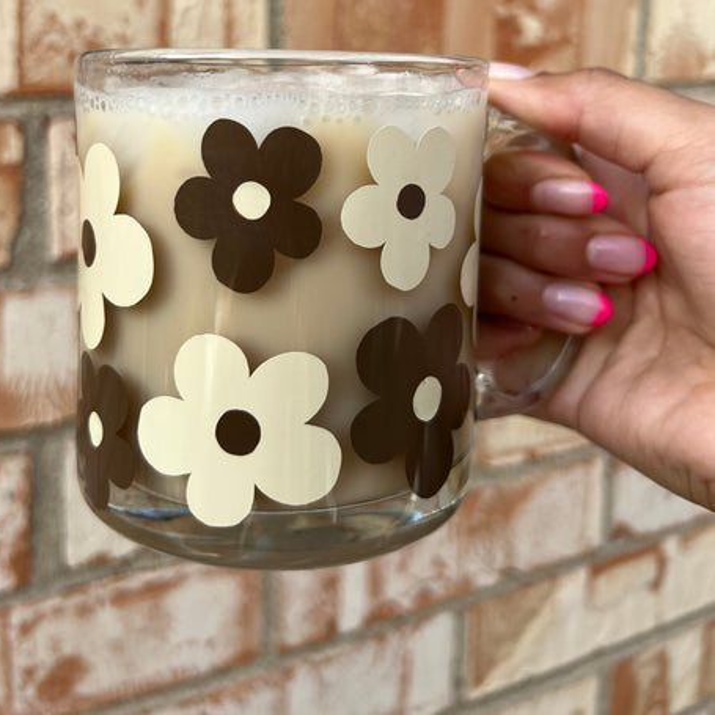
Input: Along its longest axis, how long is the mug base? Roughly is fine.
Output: 7 cm
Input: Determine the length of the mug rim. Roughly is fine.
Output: 8 cm
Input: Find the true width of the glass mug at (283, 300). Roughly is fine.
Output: 9 cm
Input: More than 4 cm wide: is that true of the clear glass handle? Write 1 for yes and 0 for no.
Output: 0
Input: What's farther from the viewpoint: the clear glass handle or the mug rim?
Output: the clear glass handle
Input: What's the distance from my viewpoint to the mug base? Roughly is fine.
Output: 29 cm
